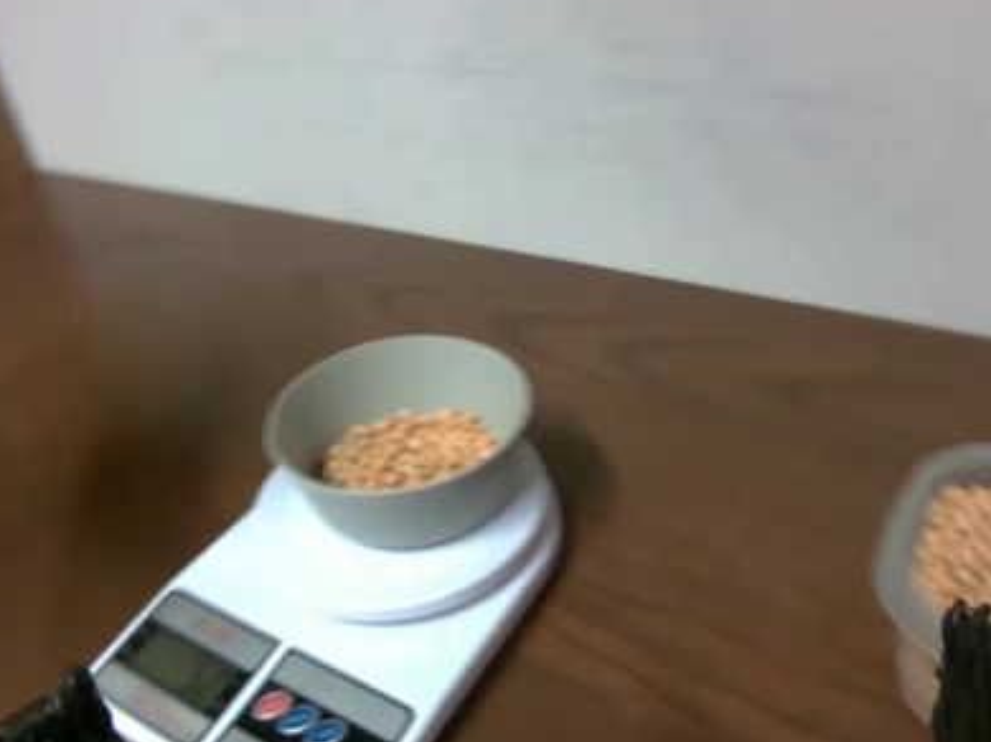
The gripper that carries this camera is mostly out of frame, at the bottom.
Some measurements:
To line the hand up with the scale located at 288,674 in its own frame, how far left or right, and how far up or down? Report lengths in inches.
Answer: Left by 3.5 in; down by 6.5 in
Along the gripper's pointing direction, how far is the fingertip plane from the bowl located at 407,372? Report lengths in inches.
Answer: 13.0 in
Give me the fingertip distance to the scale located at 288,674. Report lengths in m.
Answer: 0.274 m
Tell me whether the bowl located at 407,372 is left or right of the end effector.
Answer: Left
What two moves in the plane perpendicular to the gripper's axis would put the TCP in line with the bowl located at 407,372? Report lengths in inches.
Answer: Left by 1.9 in; down by 3.1 in
